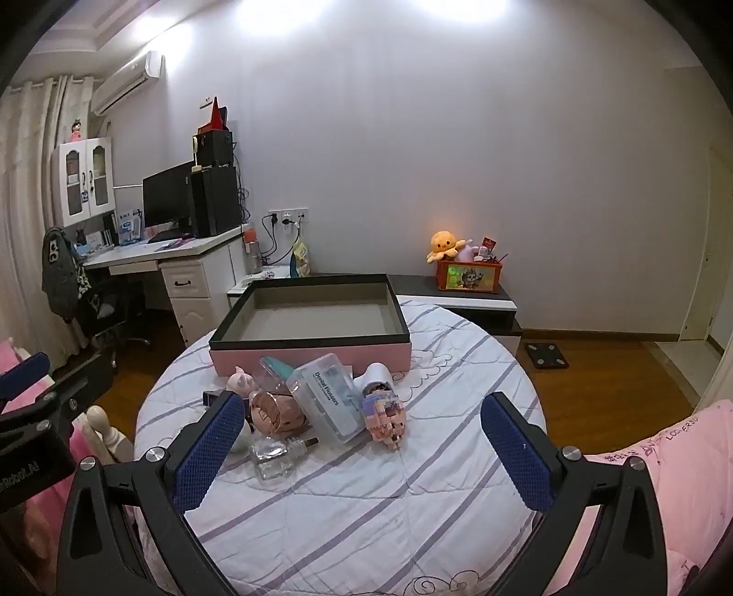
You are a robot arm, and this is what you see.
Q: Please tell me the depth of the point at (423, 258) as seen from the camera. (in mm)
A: Estimated at 1546 mm.
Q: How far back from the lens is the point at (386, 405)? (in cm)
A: Estimated at 27.9 cm.
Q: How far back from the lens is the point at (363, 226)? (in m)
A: It's about 1.514 m away.
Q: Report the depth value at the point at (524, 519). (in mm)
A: Maybe 171 mm.
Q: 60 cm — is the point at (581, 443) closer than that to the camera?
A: No.
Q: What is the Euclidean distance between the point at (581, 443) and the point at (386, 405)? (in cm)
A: Straight line: 126.0 cm.
